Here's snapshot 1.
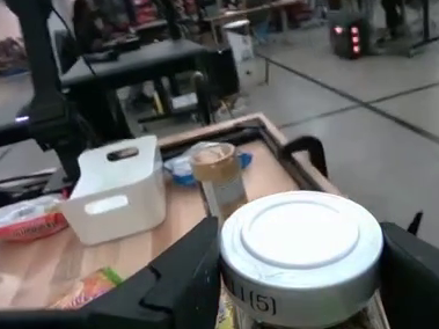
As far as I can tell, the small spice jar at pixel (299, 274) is 0.09m from the camera.
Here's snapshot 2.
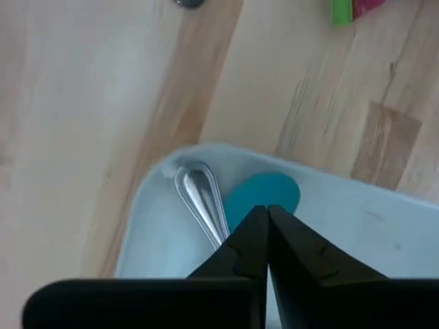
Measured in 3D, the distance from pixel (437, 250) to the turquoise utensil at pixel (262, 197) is 0.14m.
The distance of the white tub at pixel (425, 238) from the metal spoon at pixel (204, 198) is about 0.16m.
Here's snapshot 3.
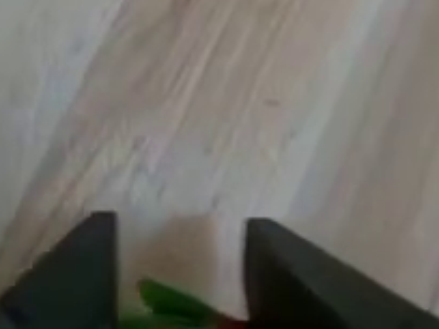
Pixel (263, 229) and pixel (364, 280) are 0.02m apart.
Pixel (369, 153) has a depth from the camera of 0.14m.
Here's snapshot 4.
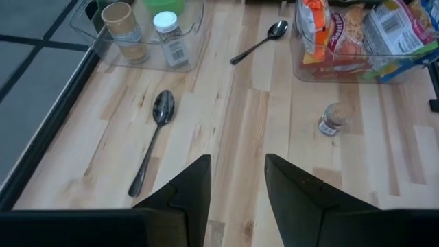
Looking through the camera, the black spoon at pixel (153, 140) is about 0.42m away.
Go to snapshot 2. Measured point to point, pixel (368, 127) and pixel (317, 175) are 0.04m apart.
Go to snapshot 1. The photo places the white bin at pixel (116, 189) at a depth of 0.53m.
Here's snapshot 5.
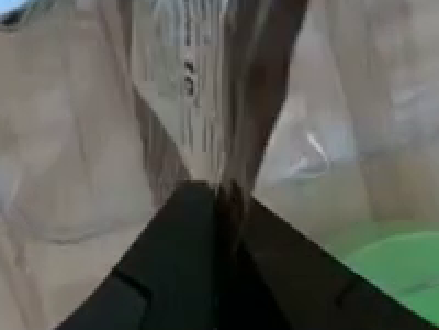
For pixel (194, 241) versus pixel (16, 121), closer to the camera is pixel (194, 241).
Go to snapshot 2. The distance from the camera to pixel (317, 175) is 0.18m.
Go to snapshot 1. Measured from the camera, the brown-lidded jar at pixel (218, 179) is 0.46m away.
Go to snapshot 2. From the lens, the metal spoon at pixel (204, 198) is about 0.17m away.
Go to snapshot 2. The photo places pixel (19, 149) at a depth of 0.16m.
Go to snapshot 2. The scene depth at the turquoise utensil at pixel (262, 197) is 0.18m.
